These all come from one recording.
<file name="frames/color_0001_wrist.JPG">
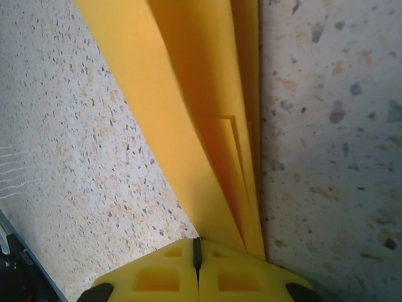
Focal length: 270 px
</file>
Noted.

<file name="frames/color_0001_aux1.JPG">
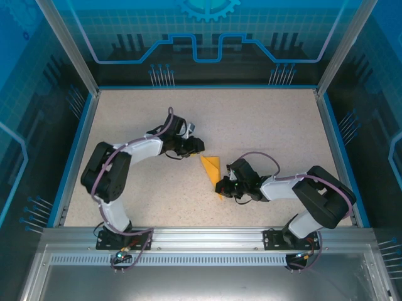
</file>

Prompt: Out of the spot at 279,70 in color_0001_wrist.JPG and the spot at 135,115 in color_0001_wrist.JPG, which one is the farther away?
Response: Of the spot at 279,70 in color_0001_wrist.JPG and the spot at 135,115 in color_0001_wrist.JPG, the camera is farther from the spot at 135,115 in color_0001_wrist.JPG.

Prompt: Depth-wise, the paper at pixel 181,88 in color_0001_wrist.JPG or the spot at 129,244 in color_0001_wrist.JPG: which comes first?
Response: In the depth comparison of the paper at pixel 181,88 in color_0001_wrist.JPG and the spot at 129,244 in color_0001_wrist.JPG, the closer one is the paper at pixel 181,88 in color_0001_wrist.JPG.

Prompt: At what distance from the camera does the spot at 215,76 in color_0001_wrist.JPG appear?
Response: The picture puts the spot at 215,76 in color_0001_wrist.JPG at a depth of 6.6 centimetres.

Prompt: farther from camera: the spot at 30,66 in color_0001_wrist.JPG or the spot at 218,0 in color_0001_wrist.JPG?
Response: From the camera's viewpoint, the farther of the spot at 30,66 in color_0001_wrist.JPG and the spot at 218,0 in color_0001_wrist.JPG is the spot at 30,66 in color_0001_wrist.JPG.

